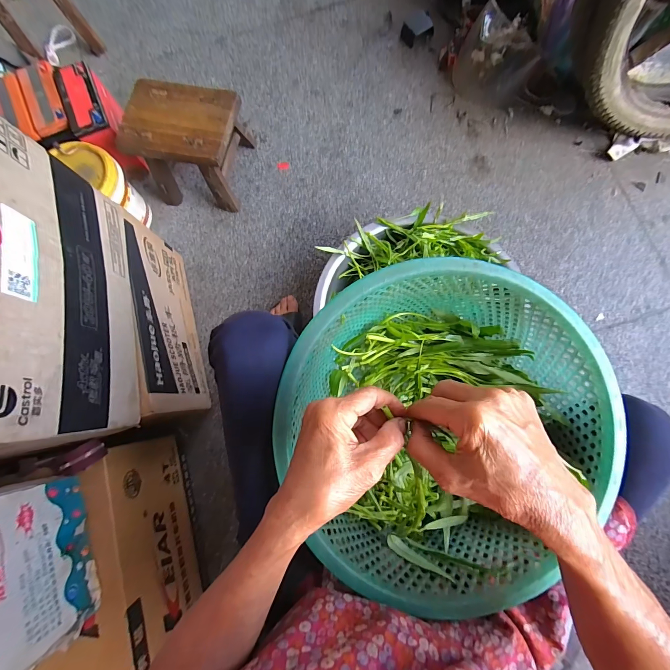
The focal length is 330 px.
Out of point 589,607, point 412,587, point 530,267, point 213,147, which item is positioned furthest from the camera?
point 530,267

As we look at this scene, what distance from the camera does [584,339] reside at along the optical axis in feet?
1.096

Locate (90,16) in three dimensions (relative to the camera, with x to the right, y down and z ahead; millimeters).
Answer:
(-826, -1076, 1105)

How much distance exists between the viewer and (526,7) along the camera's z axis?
874 millimetres

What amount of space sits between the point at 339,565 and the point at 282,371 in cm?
19.4

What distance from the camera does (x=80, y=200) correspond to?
1.644 ft

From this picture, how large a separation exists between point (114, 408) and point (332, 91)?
981 mm

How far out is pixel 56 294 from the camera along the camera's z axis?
1.337 ft

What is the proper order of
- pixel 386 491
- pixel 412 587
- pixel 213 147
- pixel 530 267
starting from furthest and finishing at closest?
pixel 530 267 → pixel 213 147 → pixel 386 491 → pixel 412 587

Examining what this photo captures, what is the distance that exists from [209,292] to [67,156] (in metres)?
0.411

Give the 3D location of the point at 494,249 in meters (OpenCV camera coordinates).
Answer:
(0.332, -0.179, 0.681)

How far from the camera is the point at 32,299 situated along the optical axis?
374mm

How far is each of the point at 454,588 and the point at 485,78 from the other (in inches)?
46.34

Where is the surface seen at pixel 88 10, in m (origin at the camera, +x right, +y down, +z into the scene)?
(-0.838, -1.104, 1.113)

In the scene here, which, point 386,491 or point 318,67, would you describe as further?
point 318,67

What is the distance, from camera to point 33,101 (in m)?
0.779

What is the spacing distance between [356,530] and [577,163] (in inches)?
40.44

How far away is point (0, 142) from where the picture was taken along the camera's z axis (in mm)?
390

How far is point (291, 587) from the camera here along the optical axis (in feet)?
1.099

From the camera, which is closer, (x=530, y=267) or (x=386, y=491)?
(x=386, y=491)

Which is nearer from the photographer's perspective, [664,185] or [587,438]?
[587,438]

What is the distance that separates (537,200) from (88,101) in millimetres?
1120

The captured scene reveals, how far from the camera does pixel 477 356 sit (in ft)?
1.331
